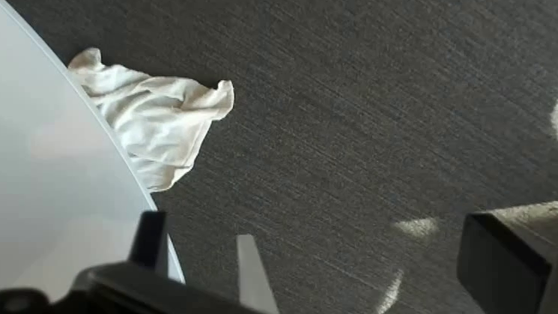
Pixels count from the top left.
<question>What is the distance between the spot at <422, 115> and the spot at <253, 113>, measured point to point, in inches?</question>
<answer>Roughly 14.5 in in a straight line.</answer>
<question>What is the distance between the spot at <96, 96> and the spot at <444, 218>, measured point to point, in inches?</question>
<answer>Roughly 33.0 in in a straight line.</answer>
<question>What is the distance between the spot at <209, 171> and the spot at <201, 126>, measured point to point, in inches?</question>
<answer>Roughly 4.3 in in a straight line.</answer>
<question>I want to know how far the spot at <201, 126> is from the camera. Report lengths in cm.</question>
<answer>Depth: 113.9 cm.</answer>
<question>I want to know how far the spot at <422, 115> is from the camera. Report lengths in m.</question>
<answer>Maybe 1.238 m.</answer>
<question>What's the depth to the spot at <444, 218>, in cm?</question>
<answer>134.0 cm, roughly.</answer>
